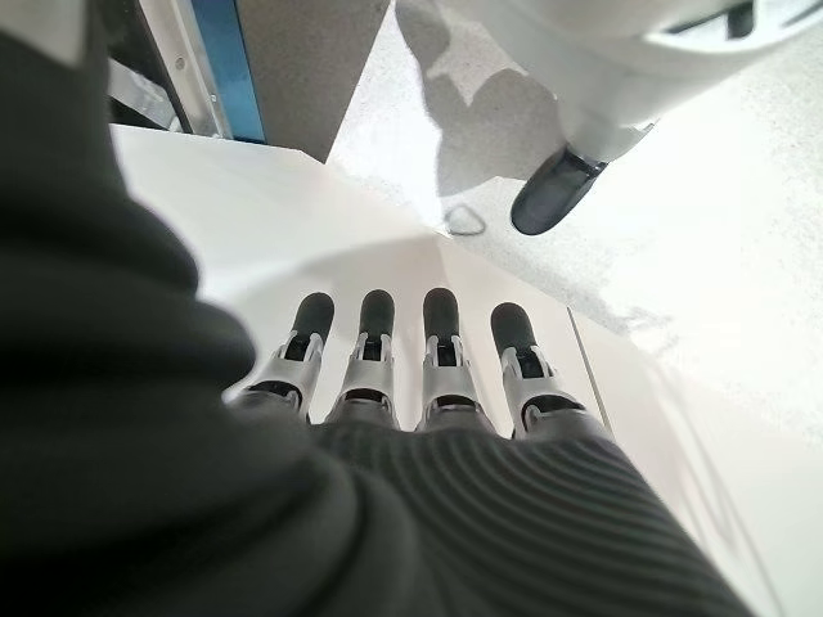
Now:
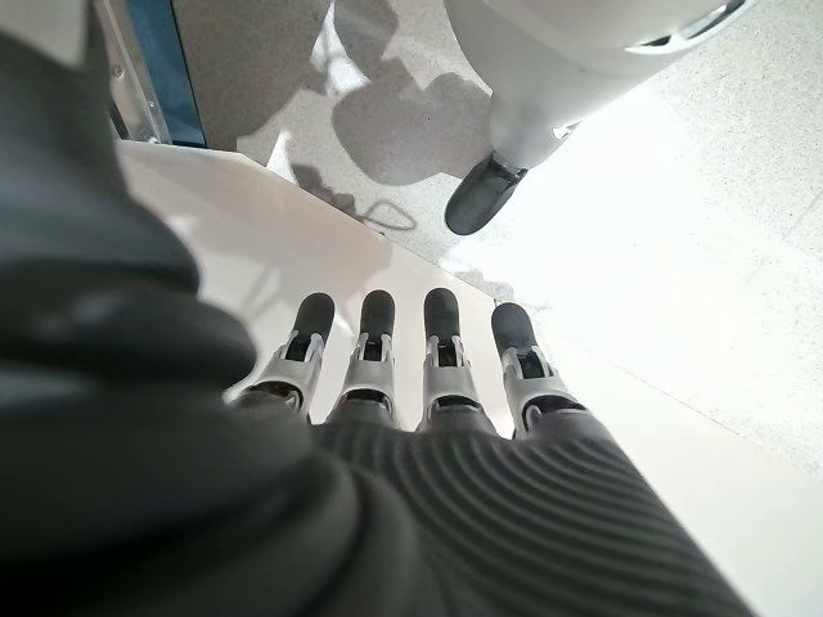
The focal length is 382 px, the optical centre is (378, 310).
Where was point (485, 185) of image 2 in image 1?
[559, 179]
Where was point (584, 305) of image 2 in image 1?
[675, 316]
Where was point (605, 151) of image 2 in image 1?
[706, 138]
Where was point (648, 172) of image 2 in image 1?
[760, 163]
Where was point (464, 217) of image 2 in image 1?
[533, 215]
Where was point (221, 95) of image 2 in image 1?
[283, 95]
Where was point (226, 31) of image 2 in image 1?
[290, 29]
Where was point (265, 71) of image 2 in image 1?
[326, 67]
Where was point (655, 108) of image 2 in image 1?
[767, 89]
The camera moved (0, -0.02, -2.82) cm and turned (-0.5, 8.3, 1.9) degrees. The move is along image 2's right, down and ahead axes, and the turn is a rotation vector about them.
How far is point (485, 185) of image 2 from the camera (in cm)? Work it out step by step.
Same point in image 1: (559, 179)
Lens distortion: small
Corrected for the turn = (559, 179) rotated by (0.5, -8.3, -1.9) degrees = (491, 178)
Parallax in y = 178 - 185 = -7 px, too small to triangulate
Estimated depth: about 50.0 cm
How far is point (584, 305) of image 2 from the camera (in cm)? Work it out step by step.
Same point in image 1: (675, 316)
Lens distortion: small
Corrected for the turn = (675, 316) rotated by (0.5, -8.3, -1.9) degrees = (595, 304)
Parallax in x = 595 - 584 = 11 px
Pixels from centre = 595 - 378 = 217 px
Depth = (focal length * move right - pixels from centre * move ahead) / parallax = (382 * 0 - 217 * (-2.82)) / 11 = (0 - (-611.94)) / 11 = 611.94 / 11 = 55.6 cm
